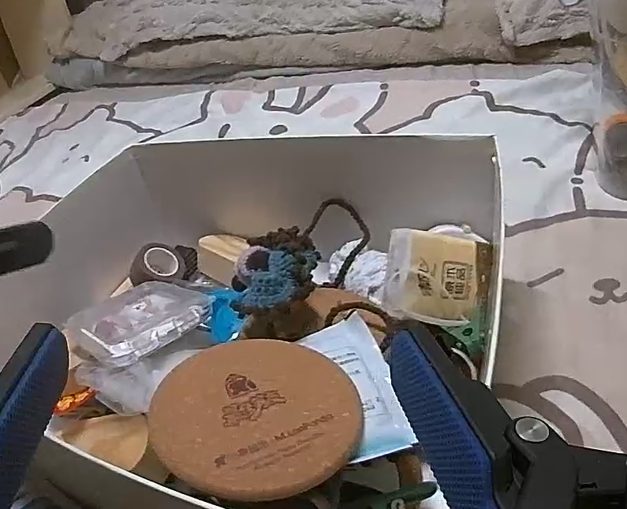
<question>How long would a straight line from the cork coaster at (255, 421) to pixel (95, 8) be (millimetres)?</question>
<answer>1184 mm</answer>
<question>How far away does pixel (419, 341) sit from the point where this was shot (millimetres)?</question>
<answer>116 mm</answer>
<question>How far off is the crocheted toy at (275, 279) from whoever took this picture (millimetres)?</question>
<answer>280 mm</answer>
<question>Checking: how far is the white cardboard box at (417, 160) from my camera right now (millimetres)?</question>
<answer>325 mm</answer>
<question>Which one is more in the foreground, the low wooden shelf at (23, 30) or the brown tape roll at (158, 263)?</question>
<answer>the brown tape roll</answer>
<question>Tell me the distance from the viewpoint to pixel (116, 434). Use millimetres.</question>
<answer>236 mm</answer>
